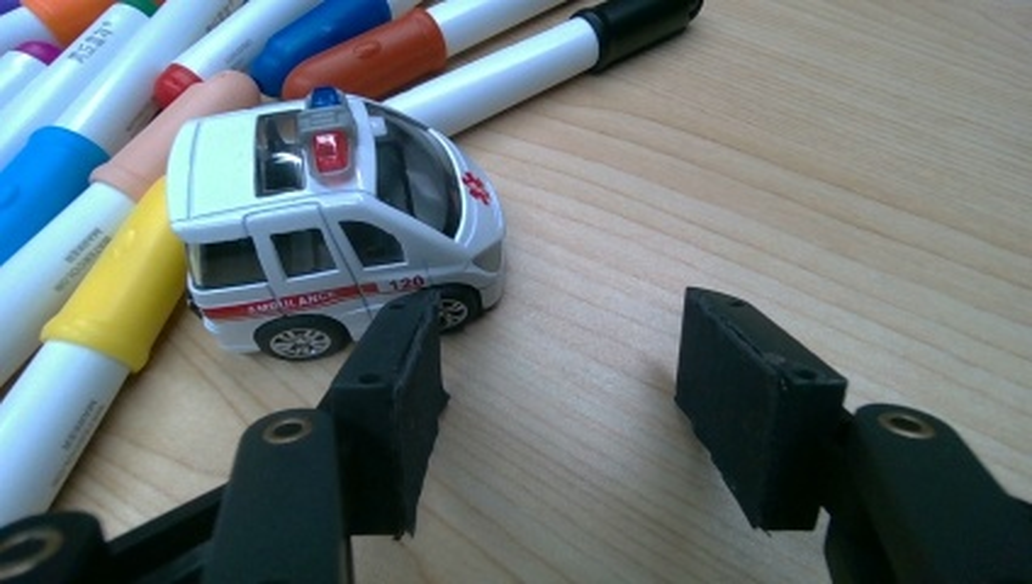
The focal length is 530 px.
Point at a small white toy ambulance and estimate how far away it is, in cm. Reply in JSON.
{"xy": [329, 225], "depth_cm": 8.7}
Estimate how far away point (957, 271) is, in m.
0.124
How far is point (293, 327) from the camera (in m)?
0.101
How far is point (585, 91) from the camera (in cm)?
15.8
